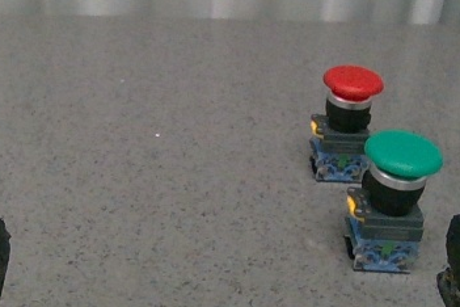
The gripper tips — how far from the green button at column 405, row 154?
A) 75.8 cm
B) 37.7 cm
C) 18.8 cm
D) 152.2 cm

C

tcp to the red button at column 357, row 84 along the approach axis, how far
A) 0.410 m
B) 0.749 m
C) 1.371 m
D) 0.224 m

D

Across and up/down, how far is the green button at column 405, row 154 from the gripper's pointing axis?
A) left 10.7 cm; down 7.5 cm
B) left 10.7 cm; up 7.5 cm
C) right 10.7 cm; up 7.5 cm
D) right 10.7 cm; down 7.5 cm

D

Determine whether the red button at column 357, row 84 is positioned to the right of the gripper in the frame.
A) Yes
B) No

A

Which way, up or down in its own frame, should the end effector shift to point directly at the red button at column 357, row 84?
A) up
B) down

B

